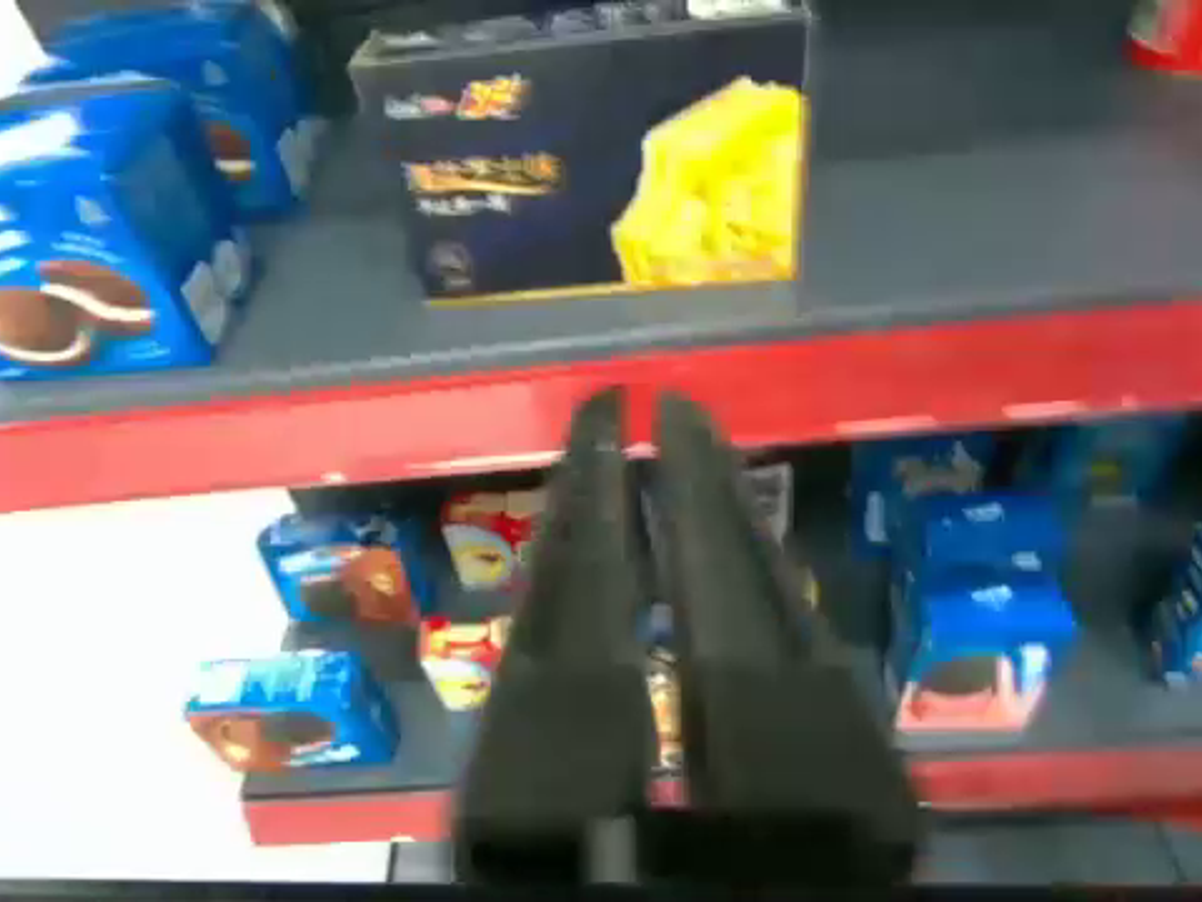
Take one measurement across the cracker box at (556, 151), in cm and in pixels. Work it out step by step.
Actual size ≈ 11.8 cm
Edge pixels: (396, 163), (805, 133)
Size in the image = √((805 - 396)² + (163 - 133)²) = 410 px
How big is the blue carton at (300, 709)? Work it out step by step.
Actual size ≈ 13.9 cm
Edge pixels: (189, 717), (389, 703)
Size in the image = √((389 - 189)² + (717 - 703)²) = 200 px
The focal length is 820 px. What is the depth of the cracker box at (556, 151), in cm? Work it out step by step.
Distance from the camera = focal length · actual size / size in the image = 820 · 11.8 / 410 = 23.6 cm
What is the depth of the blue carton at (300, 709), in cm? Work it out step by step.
Distance from the camera = focal length · actual size / size in the image = 820 · 13.9 / 200 = 57.0 cm
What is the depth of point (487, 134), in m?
0.227
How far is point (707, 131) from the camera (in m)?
0.231
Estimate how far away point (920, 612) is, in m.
0.544
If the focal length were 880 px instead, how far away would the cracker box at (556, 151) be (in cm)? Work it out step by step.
Distance from the camera = focal length · actual size / size in the image = 880 · 11.8 / 410 = 25.3 cm
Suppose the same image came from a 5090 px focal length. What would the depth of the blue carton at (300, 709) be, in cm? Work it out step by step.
Distance from the camera = focal length · actual size / size in the image = 5090 · 13.9 / 200 = 353.8 cm
